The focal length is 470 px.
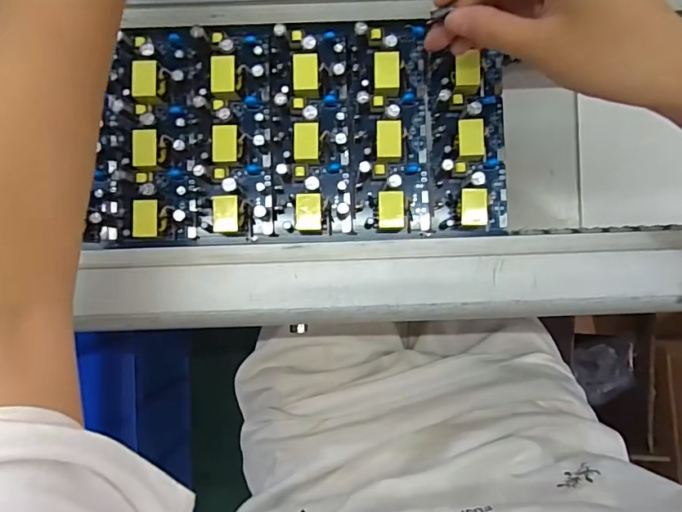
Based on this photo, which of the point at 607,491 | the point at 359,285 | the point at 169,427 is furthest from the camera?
the point at 169,427

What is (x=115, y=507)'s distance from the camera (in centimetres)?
18.9

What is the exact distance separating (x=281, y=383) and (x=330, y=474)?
8.5 cm

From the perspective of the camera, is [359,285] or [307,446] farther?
[307,446]

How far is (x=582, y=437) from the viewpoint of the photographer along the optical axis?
393 millimetres

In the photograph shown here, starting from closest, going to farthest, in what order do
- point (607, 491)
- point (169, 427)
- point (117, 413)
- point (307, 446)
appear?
point (607, 491)
point (307, 446)
point (117, 413)
point (169, 427)

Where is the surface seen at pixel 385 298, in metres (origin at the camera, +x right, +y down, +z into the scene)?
(0.026, 0.025, 0.277)

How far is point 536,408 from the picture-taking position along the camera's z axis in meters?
0.414

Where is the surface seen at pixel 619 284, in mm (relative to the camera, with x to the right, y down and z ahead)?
(165, 17, 277)

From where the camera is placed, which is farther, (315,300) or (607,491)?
(607,491)

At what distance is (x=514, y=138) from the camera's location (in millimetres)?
409

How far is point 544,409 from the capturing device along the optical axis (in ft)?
1.353

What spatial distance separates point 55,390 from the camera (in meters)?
0.195

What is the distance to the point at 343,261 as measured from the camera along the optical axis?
279 mm

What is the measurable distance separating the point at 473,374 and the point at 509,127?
219mm

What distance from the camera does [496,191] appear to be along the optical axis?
11.44 inches

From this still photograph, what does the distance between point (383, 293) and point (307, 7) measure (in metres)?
0.187

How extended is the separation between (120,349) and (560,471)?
0.605 meters

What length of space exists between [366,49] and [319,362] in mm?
263

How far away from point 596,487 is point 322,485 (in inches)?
7.92

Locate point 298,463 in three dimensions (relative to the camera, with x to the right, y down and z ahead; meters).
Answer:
(-0.036, 0.175, 0.395)

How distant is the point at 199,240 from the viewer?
29.3 cm

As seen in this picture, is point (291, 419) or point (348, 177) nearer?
point (348, 177)
